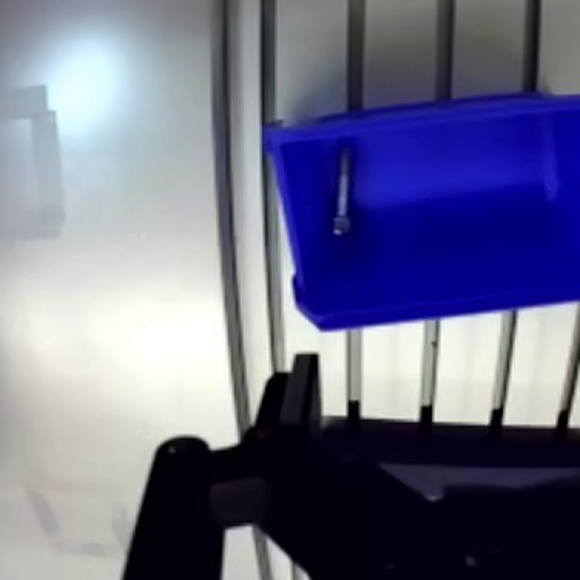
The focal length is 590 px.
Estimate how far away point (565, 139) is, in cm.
29.9
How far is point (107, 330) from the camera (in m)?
0.372
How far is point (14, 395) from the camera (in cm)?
39.8
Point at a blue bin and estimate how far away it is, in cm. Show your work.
Pixel: (482, 293)
Edge pixels: (433, 101), (459, 316)
Apparent span = sqrt((459 - 433)^2 + (316 - 101)^2) = 217 px
Physical span: about 10.7 cm
Distance from the camera = focal length * physical span / apparent span = 590 * 10.7 / 217 = 29.1 cm
